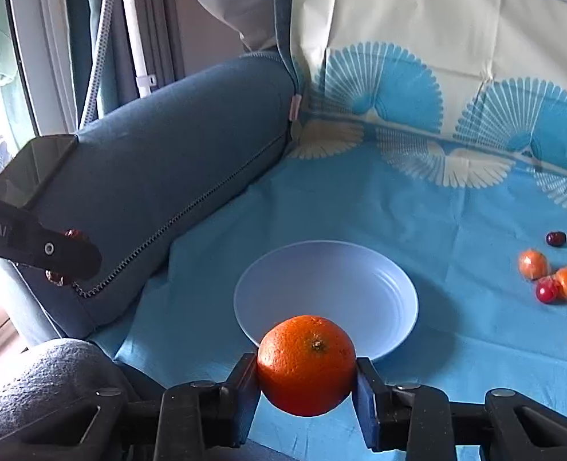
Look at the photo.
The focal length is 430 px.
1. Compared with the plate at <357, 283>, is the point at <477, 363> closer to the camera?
yes
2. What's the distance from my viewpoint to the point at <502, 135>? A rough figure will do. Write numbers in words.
seventy-one centimetres
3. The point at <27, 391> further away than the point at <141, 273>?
no
